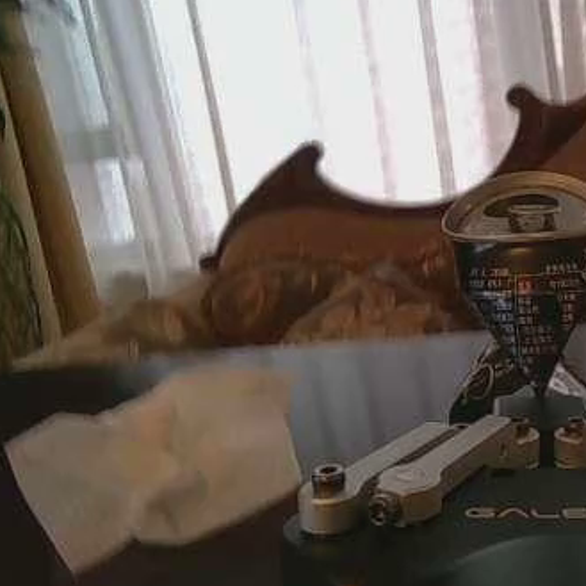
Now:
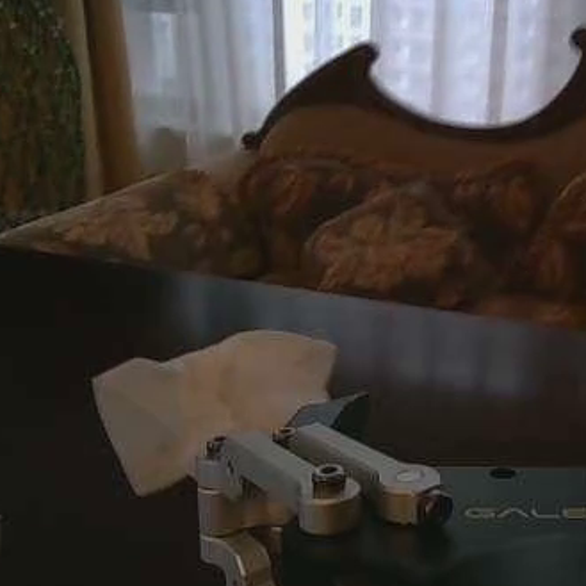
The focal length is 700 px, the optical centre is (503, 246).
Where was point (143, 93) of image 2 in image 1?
[96, 241]
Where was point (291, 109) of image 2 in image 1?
[243, 222]
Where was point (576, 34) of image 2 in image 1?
[511, 94]
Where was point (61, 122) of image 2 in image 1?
[10, 281]
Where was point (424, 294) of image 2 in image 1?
hidden
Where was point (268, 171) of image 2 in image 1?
[228, 285]
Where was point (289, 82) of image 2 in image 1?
[239, 199]
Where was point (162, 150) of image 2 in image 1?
[123, 292]
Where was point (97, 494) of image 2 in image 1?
[22, 581]
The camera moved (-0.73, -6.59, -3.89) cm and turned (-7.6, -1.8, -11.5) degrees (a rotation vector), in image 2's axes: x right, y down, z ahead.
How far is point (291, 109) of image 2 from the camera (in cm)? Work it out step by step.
In image 1: (243, 222)
Lens distortion: small
Without the rotation = (243, 222) rotated by (7.6, 1.8, 11.5) degrees = (283, 80)
Disparity in y = 80 − 109 = -29 px
Pixels from centre = 80 − 246 = -166 px
Depth = (focal length × move down − pixels from centre × move ahead) ÷ disparity = (700 × (-6.59) − (-166) × (-3.89)) ÷ (-29) = (-4613 − 645.74) ÷ (-29) = -5258.74 ÷ (-29) = 181.3 cm
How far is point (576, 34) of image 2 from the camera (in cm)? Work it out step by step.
In image 1: (511, 94)
Lens distortion: small
Without the rotation = (511, 94) rotated by (7.6, 1.8, 11.5) degrees = (575, 1)
Disparity in y = 1 − 34 = -33 px
Pixels from centre = 1 − 246 = -245 px
Depth = (focal length × move down − pixels from centre × move ahead) ÷ disparity = (700 × (-6.59) − (-245) × (-3.89)) ÷ (-33) = (-4613 − 953.05) ÷ (-33) = -5566.05 ÷ (-33) = 168.7 cm
